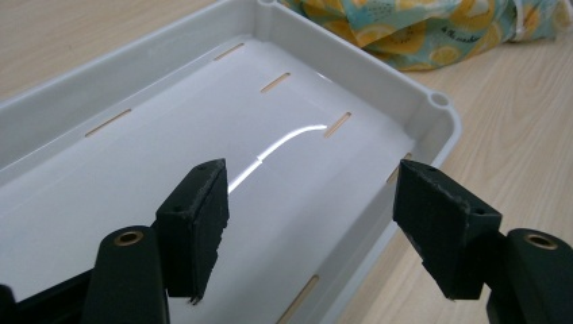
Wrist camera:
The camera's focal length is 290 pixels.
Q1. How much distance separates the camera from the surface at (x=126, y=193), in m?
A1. Roughly 0.184 m from the viewpoint.

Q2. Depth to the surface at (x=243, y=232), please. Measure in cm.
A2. It's 17.9 cm away.

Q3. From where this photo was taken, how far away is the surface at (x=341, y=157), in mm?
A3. About 214 mm from the camera.

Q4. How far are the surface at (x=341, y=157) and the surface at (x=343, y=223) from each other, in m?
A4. About 0.050 m, straight-line.

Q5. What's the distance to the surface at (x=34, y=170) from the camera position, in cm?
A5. About 18.6 cm from the camera.

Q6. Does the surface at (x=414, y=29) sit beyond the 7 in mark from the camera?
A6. Yep

